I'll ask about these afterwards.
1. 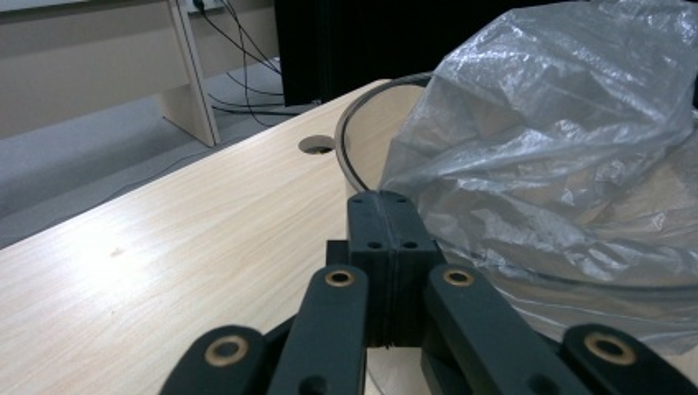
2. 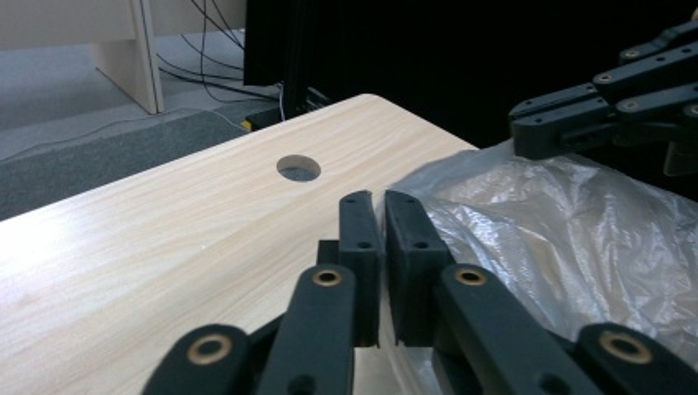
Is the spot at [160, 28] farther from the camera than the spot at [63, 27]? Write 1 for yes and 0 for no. 1
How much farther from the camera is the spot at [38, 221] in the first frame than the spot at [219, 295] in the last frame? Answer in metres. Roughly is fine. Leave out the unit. 1.1
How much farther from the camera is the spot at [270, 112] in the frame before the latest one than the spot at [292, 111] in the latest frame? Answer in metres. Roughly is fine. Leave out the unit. 0.3
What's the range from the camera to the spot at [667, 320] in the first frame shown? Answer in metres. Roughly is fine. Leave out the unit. 0.1
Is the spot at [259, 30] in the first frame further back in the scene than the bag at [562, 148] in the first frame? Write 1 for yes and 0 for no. 1
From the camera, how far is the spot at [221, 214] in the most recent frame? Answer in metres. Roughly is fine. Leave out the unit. 0.3
